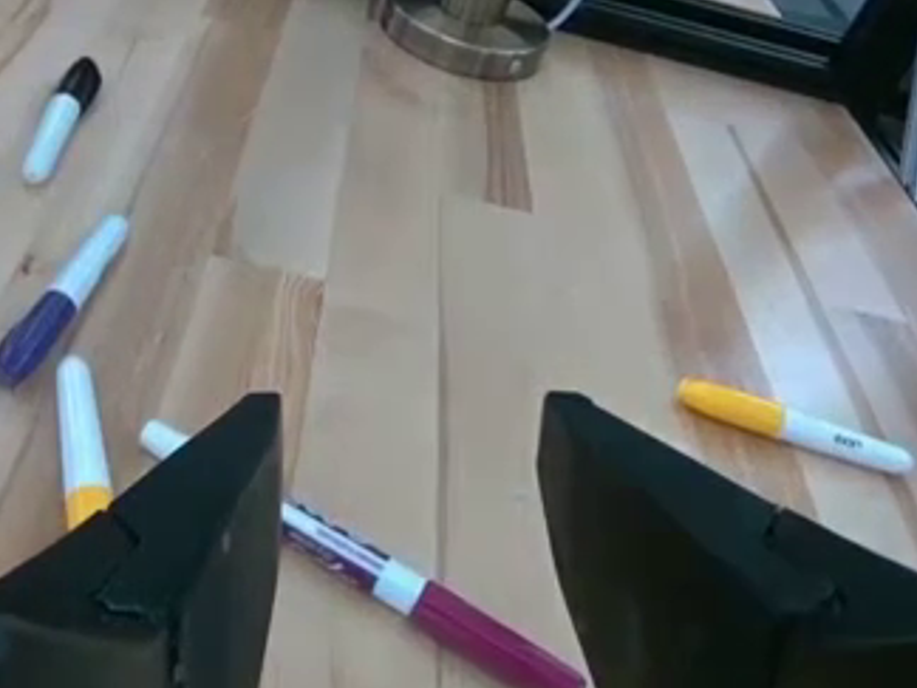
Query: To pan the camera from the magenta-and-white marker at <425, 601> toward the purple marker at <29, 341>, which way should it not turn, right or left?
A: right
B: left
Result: A
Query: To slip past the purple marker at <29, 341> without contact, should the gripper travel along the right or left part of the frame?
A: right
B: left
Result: A
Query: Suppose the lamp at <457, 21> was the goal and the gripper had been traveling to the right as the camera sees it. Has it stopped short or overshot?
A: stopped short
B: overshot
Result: A
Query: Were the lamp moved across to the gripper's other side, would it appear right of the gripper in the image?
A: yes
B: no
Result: B
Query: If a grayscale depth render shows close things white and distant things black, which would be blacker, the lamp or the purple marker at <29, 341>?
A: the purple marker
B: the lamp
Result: B
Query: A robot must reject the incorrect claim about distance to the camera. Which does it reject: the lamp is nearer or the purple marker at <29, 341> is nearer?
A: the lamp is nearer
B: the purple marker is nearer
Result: A
